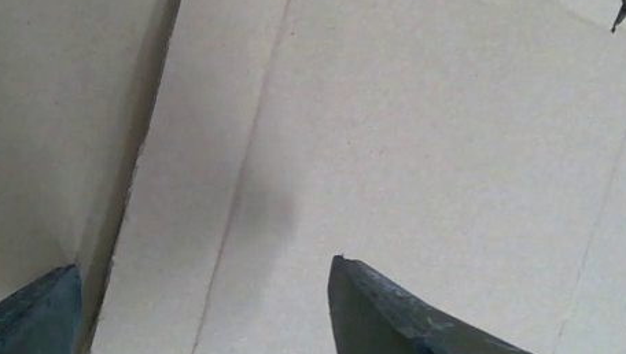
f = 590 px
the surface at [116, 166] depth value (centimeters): 13.1
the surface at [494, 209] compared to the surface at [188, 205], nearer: surface at [188, 205]
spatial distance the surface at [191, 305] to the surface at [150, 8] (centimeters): 7.4
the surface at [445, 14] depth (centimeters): 18.4
